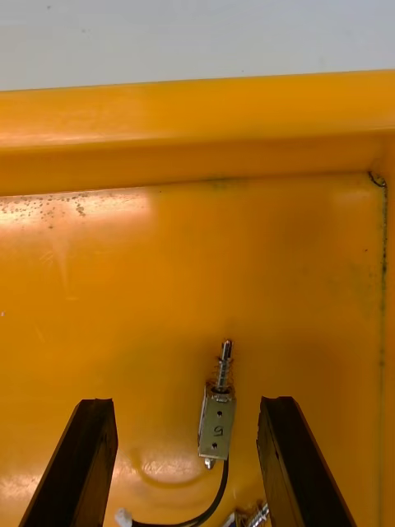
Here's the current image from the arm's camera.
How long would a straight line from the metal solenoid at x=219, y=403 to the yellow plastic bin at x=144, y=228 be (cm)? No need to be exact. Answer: 9 cm
